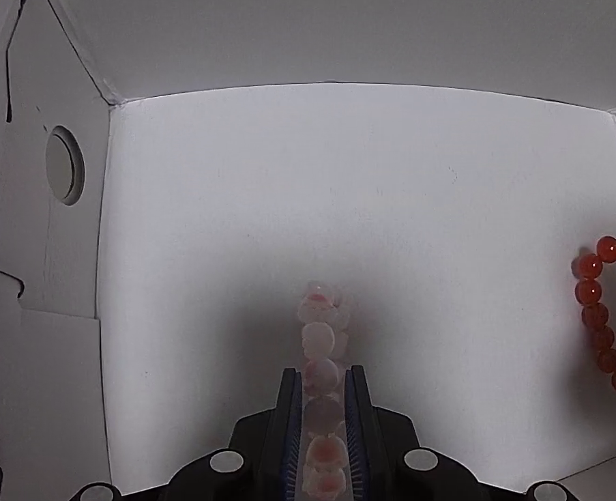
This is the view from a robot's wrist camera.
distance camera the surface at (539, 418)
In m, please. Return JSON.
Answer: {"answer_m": 0.174}
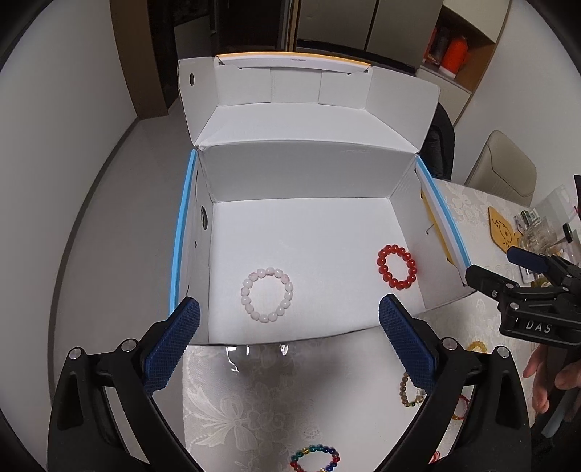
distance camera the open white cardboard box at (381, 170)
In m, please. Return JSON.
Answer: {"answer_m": 0.326}
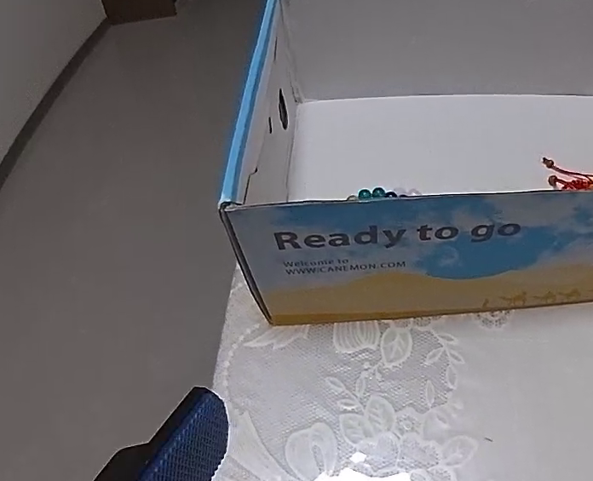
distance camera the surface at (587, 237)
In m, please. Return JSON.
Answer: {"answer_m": 0.252}
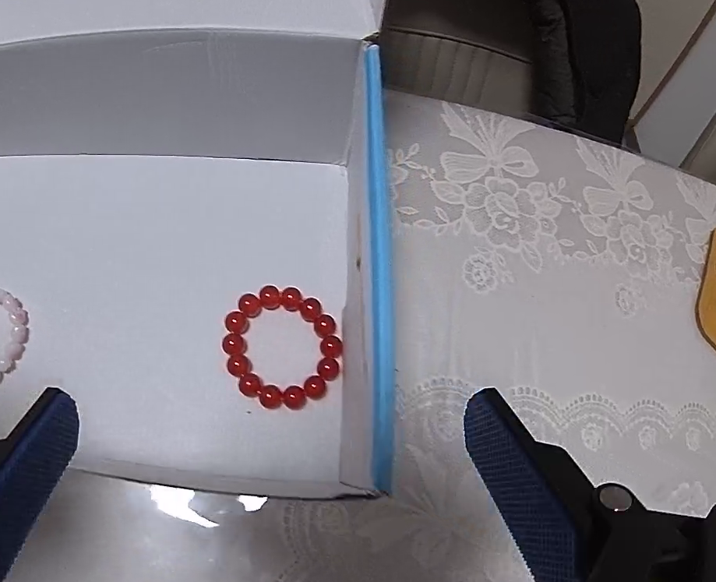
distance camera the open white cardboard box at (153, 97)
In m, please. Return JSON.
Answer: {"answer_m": 0.270}
